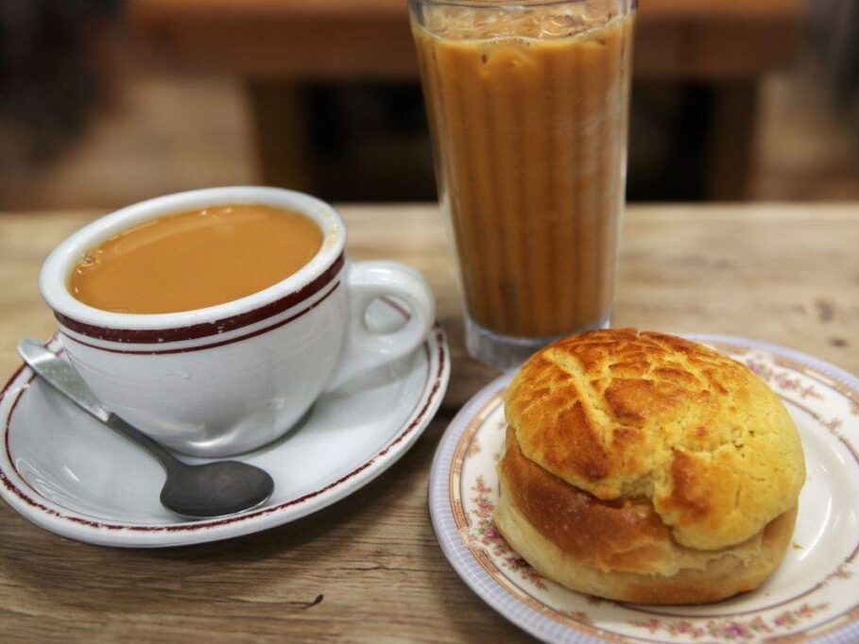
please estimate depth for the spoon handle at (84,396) roughly 17.8 in
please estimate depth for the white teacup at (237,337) roughly 16.1 in
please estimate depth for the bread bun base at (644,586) roughly 14.5 in
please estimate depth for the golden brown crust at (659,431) roughly 14.9 in
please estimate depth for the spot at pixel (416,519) roughly 16.6 in
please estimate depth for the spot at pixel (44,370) roughly 18.0 in
